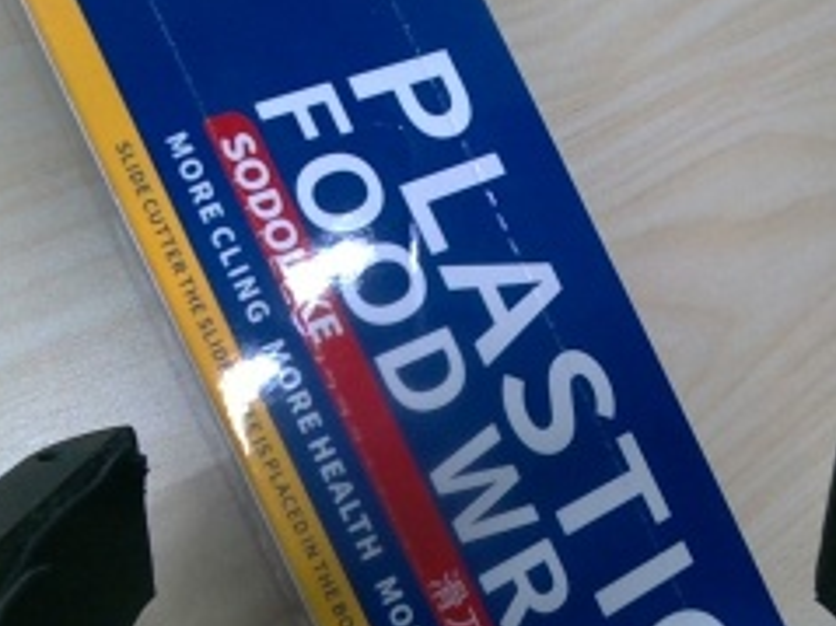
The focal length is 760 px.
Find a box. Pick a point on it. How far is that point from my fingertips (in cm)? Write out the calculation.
Where the fingertips would meet: pixel (478, 452), depth: about 11.2 cm
Box: pixel (456, 393), depth: about 8.6 cm
Ahead = object depth - fingertip depth = 8.6 - 11.2 = -2.6 cm
Right of the fingertips: about -0.5 cm
Down from the fingertips: about -0.8 cm
Straight-line distance = sqrt(ahead^2 + right^2 + down^2) = sqrt((-2.6)^2 + (-0.5)^2 + (-0.8)^2) = 2.8 cm
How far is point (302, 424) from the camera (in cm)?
8.2
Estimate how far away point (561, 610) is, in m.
0.085
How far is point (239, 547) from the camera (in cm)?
12.8
